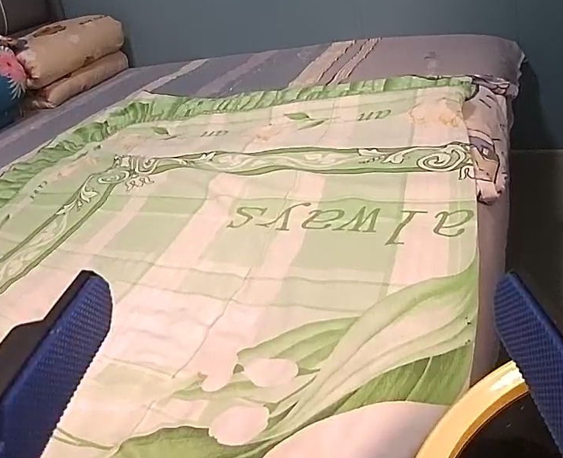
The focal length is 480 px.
What is the Euclidean distance between the spot at pixel (184, 217) and the spot at pixel (337, 400)? Report lengths in cm. Number only.
43
Relative to the camera, is the spot at pixel (94, 67) farther off than the spot at pixel (16, 280)? Yes or no?
yes
How far away from the viewer does the spot at pixel (184, 217) sit? Report lengths in cm. Number only.
74
Which is closer: the spot at pixel (288, 123), the spot at pixel (18, 428)?
spot at pixel (18, 428)
